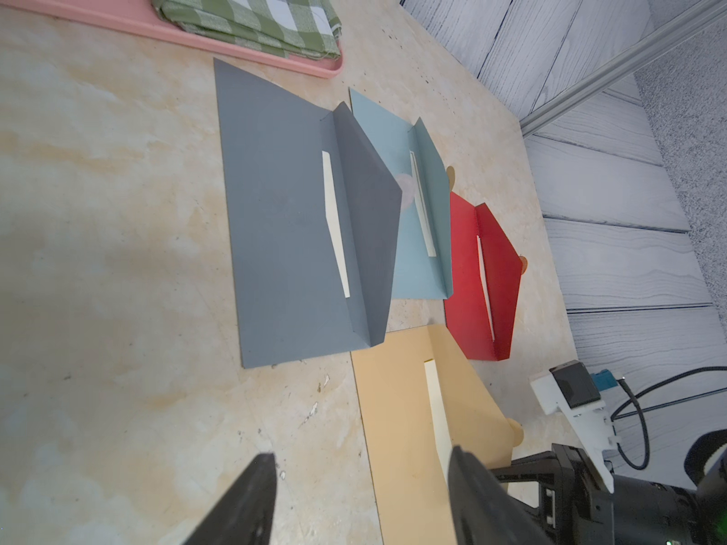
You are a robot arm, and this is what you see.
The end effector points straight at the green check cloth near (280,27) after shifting 6.5 cm left and 15.8 cm up.
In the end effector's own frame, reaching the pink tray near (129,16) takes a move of 14.3 cm left, 14.5 cm up and 18.2 cm forward.
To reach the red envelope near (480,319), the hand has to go right.
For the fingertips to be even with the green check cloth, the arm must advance 26.9 cm.
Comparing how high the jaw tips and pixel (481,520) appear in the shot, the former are higher.
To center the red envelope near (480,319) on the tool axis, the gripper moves 16.4 cm right and 12.7 cm down.
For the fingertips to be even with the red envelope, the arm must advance 28.0 cm.
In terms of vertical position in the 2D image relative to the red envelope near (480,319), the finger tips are further down.
